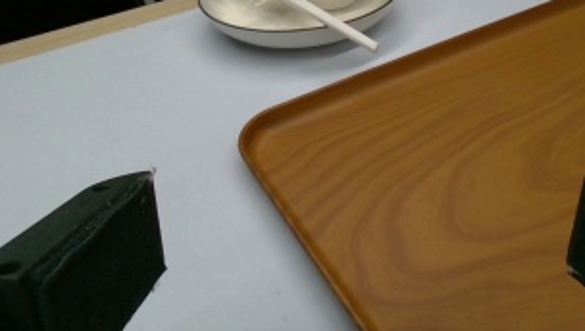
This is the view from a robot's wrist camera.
From the lens, the white spoon at (314, 12) is about 12.8 inches away.
The distance from the camera to the white plate at (247, 14) exceeds that to pixel (380, 54) by 2.7 inches.
From the viewpoint of this photo, pixel (191, 233) is 9.0 inches away.
The range from the camera to pixel (551, 93) is 10.7 inches.
The camera sees the brown wooden tray at (524, 193) at a depth of 8.4 inches.
The image puts pixel (139, 95) at a depth of 13.3 inches.
Comparing pixel (547, 126) and pixel (27, 253), the smaller distance from the camera belongs to pixel (27, 253).
